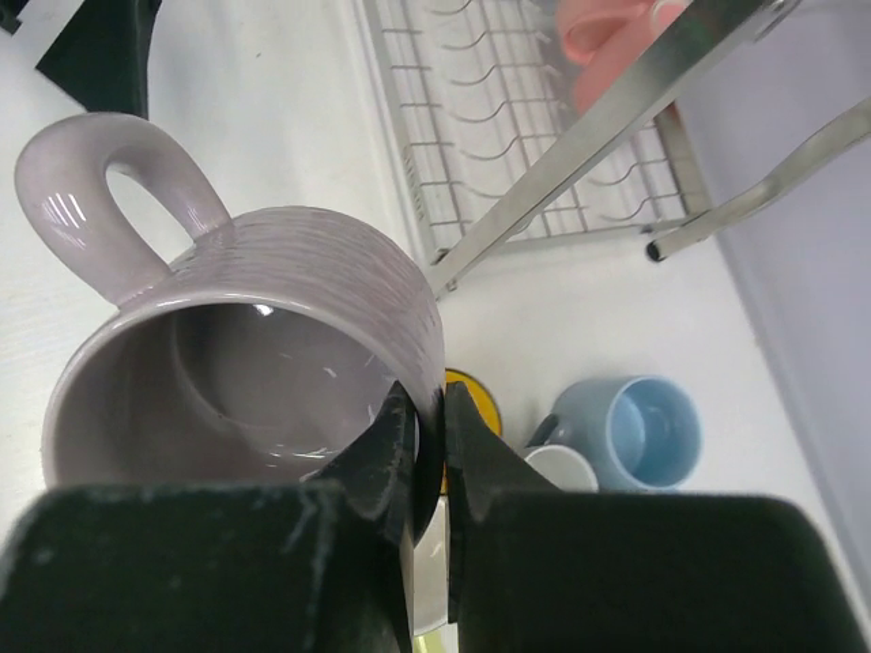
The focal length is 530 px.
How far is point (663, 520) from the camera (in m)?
0.033
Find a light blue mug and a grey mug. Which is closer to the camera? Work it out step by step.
Light blue mug: at (633, 425), depth ≈ 47.4 cm
Grey mug: at (249, 354), depth ≈ 17.9 cm
Depths: 17.9 < 47.4
Answer: grey mug
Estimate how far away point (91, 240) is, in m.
0.107
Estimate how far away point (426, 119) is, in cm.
52.0
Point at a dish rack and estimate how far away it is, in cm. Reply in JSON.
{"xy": [500, 166], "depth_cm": 52.9}
